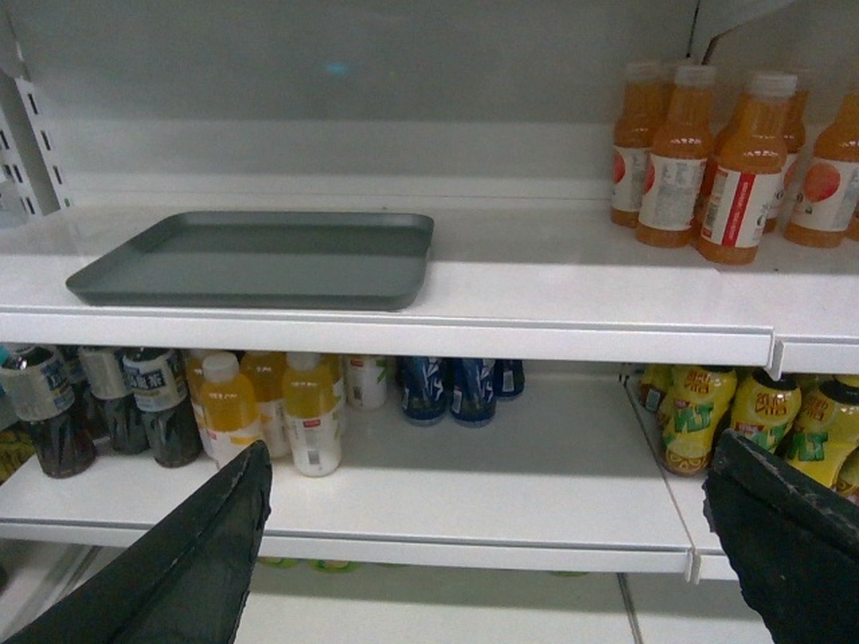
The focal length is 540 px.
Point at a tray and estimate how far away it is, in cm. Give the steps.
Position in the image: (377, 274)
Endpoints: (103, 257), (425, 262)
Span in pixels = √((425 − 103)² + (262 − 257)²) = 322 px
Real span ≈ 34.5 cm
Depth = focal length × real span / span in pixels = 540 × 34.5 / 322 = 57.9 cm
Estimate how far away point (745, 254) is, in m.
0.595
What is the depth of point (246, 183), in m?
0.780
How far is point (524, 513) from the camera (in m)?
0.663
